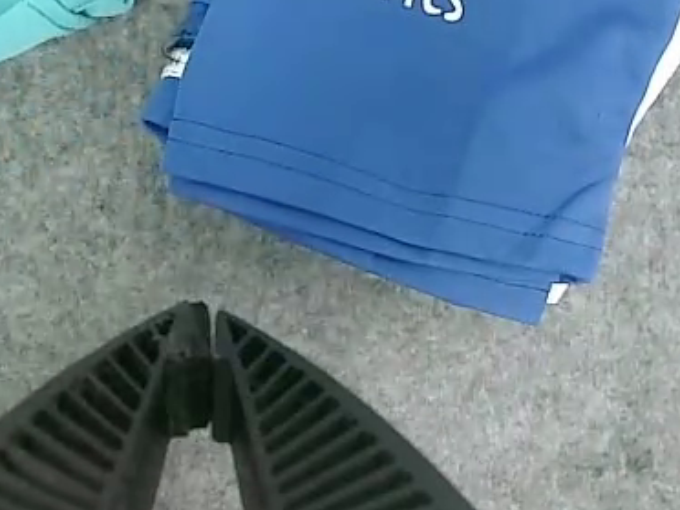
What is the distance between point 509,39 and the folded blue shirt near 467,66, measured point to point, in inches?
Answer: roughly 0.7 in
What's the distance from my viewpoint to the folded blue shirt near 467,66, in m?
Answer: 0.267 m, roughly.
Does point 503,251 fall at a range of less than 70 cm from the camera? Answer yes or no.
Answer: Yes.
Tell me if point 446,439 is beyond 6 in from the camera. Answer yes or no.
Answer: Yes.
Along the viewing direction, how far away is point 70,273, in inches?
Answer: Approximately 10.5 in.
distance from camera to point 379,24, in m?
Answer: About 0.259 m from the camera.
